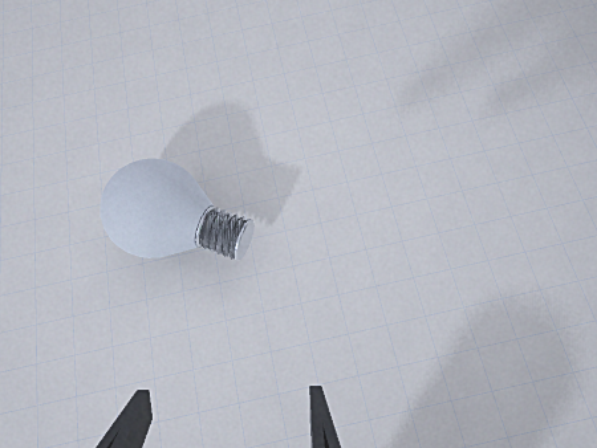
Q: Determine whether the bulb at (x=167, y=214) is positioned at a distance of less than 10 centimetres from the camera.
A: no
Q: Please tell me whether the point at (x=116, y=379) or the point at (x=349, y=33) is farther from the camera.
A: point at (x=349, y=33)
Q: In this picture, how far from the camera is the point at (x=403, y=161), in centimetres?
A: 30.5
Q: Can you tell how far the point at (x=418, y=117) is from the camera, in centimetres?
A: 31.3
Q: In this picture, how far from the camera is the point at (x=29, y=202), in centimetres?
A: 31.3
